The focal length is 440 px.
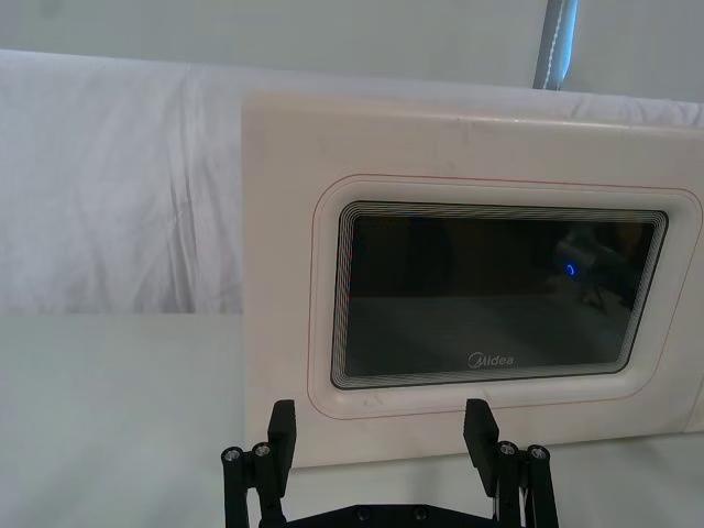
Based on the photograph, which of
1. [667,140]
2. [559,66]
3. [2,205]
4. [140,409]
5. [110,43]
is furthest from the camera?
[559,66]

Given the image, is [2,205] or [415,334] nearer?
[415,334]

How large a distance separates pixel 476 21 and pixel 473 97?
0.306 meters

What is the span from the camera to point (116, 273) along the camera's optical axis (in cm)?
60.9

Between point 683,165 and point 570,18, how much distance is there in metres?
0.704

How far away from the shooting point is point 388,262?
26.8 centimetres

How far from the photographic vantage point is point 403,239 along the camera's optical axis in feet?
0.865

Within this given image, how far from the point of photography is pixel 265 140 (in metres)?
0.222

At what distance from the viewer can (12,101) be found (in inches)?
20.78

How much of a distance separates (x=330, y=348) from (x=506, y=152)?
0.519 feet

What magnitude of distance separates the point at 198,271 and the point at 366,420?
1.360 feet

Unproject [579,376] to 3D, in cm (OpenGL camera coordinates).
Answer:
(17.1, -8.6, -33.0)

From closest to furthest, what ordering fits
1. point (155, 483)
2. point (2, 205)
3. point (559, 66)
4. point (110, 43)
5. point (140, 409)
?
point (155, 483) → point (140, 409) → point (2, 205) → point (110, 43) → point (559, 66)

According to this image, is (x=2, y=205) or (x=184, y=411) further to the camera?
(x=2, y=205)

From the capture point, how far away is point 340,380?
289 mm

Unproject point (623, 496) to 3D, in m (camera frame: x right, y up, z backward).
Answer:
(0.191, -0.166, -0.308)

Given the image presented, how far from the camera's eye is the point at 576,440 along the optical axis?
343 millimetres

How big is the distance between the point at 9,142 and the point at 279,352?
1.696 feet

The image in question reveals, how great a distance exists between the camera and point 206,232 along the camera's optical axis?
609 mm

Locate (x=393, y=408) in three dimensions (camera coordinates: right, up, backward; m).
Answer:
(0.026, -0.099, -0.298)

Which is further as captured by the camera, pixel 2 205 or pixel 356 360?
pixel 2 205

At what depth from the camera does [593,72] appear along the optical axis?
86.6 cm

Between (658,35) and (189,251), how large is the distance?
3.195ft
